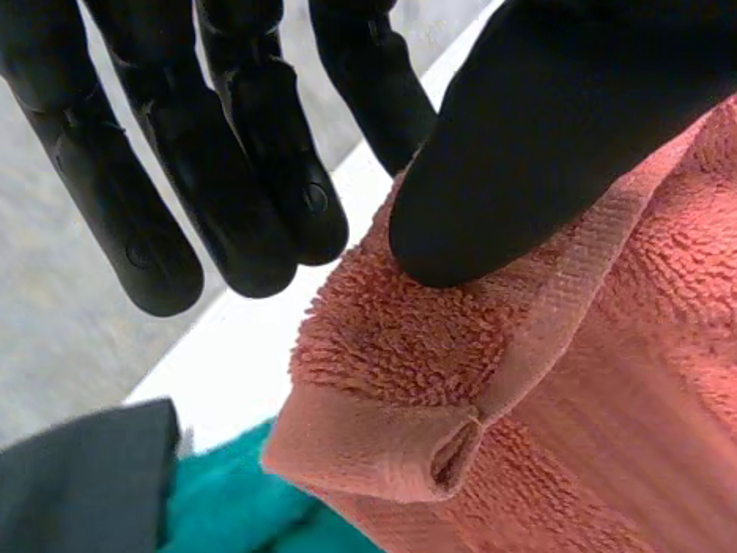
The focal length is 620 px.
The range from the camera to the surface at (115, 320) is 25.6 in.
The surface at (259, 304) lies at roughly 24.0 in from the camera.
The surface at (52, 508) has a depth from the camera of 13.4 in.
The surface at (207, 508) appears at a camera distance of 14.2 in.
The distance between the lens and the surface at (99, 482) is 14.7 in.
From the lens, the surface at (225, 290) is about 27.5 in away.
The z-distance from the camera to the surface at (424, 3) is 29.8 in.
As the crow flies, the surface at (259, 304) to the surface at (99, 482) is 10.4 in.
